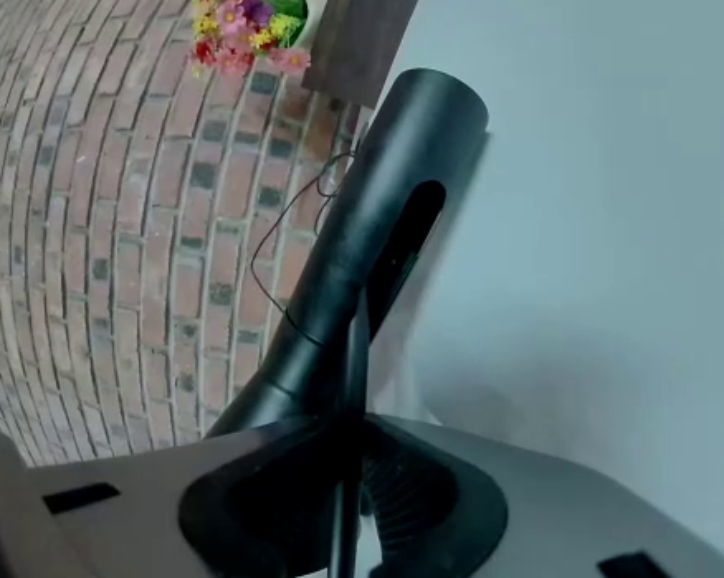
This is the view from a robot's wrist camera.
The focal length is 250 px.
How distant is the tube near x=376, y=233 from the rod near x=352, y=375? Reply in plain English.
Between the rod near x=352, y=375 and the tube near x=376, y=233, the distance is 2.5 in.

I wonder if the tube near x=376, y=233 is further away from the camera than point x=233, y=114. Write 1 for yes and 0 for no.
0

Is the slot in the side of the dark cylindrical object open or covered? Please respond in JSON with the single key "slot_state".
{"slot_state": "open"}

Quick one: depth of the rod near x=352, y=375? Reply in plain English.
Along the camera's viewing axis, the rod near x=352, y=375 is 4.2 in out.

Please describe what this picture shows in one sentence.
A wrist-mounted or hand-held camera looks past a gripper at a dark cylindrical object with a slot in its side, set between a brick-patterned surface and a plain pale surface, with colourful flowers near the top.

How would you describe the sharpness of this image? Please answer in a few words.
Somewhat soft and slightly blurry.

